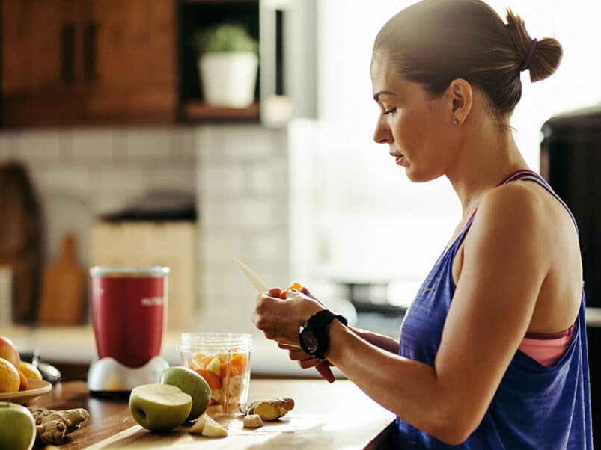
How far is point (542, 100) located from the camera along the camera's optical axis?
12.5 ft

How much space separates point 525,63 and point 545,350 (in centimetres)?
44

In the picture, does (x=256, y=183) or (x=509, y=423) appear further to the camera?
(x=256, y=183)

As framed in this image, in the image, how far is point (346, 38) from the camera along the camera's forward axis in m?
4.09

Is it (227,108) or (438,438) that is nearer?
(438,438)

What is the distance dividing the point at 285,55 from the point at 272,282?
0.88 m

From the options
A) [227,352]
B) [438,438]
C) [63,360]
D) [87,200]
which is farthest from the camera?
[87,200]

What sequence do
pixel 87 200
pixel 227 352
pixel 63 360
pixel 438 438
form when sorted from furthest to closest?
pixel 87 200
pixel 63 360
pixel 227 352
pixel 438 438

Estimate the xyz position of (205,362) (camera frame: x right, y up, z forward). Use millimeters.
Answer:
(-164, -238, 1726)

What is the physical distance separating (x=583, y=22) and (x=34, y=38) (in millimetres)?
2155

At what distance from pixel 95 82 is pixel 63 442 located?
8.70 ft

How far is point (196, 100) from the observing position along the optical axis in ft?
13.0

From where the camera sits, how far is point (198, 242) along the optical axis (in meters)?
4.01

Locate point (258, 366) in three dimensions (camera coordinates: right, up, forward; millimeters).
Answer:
(-136, -460, 3248)

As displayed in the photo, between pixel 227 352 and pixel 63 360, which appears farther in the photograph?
pixel 63 360

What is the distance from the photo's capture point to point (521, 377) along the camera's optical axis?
1.46 m

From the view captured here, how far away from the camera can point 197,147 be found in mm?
4026

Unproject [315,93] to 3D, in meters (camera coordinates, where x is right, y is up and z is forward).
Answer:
(0.06, 0.54, 4.07)

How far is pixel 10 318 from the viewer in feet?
14.0

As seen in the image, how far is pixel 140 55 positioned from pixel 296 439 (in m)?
2.64

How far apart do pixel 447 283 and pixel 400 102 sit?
0.93 ft

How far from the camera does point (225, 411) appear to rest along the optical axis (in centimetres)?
171

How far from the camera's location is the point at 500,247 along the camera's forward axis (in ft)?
4.44
